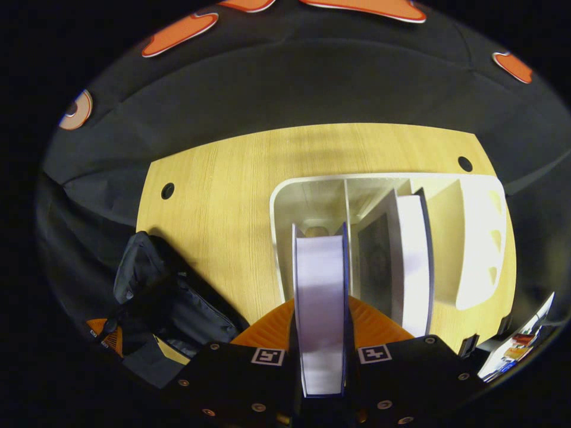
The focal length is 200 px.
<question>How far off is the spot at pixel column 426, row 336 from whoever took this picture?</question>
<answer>About 5.6 centimeters.</answer>
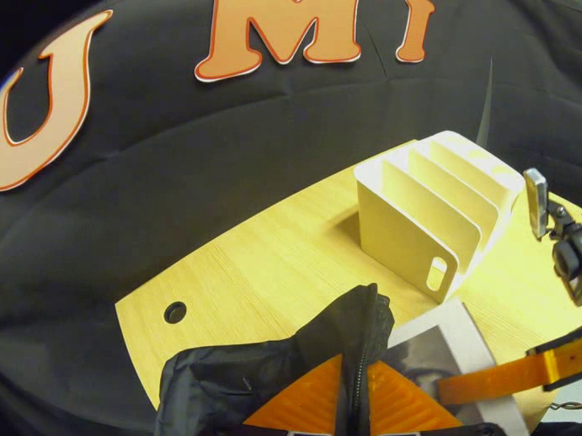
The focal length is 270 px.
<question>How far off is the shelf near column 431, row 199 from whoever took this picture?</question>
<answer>About 41.6 centimeters.</answer>
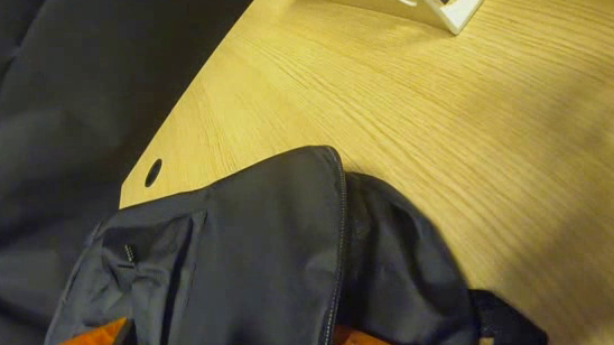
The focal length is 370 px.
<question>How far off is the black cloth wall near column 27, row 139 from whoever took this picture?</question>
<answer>About 54.4 centimeters.</answer>
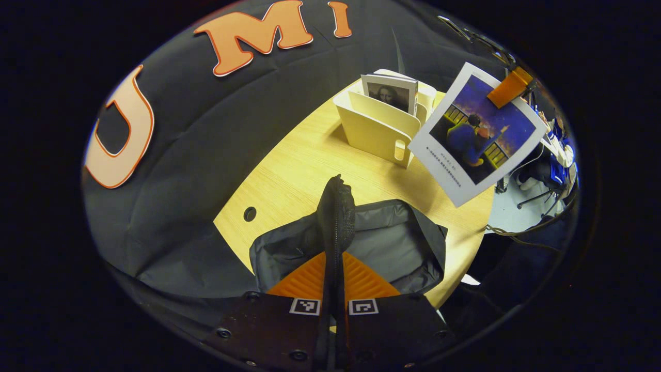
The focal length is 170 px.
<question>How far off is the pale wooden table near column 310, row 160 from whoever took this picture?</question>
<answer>About 55.8 centimeters.</answer>
